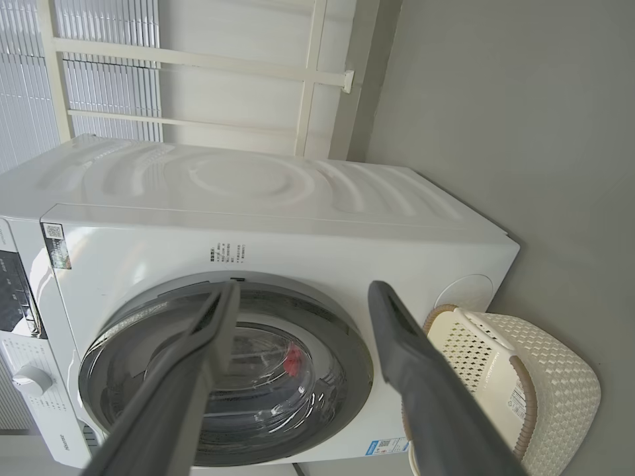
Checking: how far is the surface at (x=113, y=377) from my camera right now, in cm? About 45.3 cm.
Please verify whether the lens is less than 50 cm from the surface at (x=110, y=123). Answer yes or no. No.
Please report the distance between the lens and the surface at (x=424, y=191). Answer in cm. About 65.7 cm.
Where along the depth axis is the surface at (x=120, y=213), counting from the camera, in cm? About 40.2 cm.
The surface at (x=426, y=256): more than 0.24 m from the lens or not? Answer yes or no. Yes.
